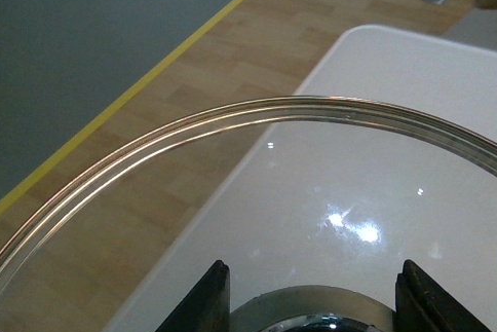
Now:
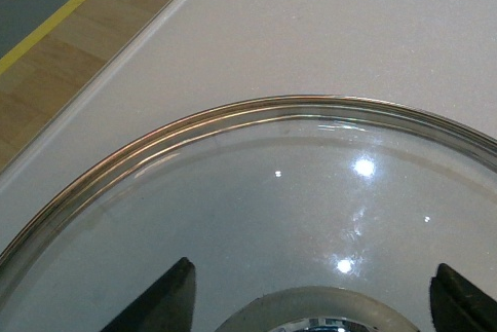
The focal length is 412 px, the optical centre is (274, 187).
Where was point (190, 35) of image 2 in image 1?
[253, 179]
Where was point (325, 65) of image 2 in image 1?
[318, 196]
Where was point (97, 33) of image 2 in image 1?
[140, 125]
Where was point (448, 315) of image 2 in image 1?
on the gripper
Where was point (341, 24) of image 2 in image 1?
[326, 174]
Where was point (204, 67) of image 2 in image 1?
[261, 196]
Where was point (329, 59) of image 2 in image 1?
[320, 192]
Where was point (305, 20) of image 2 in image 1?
[308, 171]
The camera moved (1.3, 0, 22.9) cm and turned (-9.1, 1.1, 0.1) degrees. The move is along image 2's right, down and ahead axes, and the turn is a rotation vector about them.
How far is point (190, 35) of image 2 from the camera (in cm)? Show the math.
In image 1: (253, 179)
Lens distortion: small
Without the rotation = (253, 179) rotated by (9.1, -1.1, -0.1) degrees = (245, 113)
Parallax in y = 113 - 35 = 78 px
Pixels from centre = 113 - 187 = -74 px
Depth = (focal length * move down - pixels from centre * move ahead) / parallax = (412 * 0 - (-74) * 22.9) / 78 = (0 - (-1694.6)) / 78 = 1694.6 / 78 = 21.7 cm
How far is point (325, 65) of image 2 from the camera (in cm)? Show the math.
In image 1: (318, 196)
Lens distortion: small
Without the rotation = (318, 196) rotated by (9.1, -1.1, -0.1) degrees = (310, 130)
Parallax in y = 130 - 65 = 65 px
Pixels from centre = 130 - 187 = -57 px
Depth = (focal length * move down - pixels from centre * move ahead) / parallax = (412 * 0 - (-57) * 22.9) / 65 = (0 - (-1305.3)) / 65 = 1305.3 / 65 = 20.1 cm
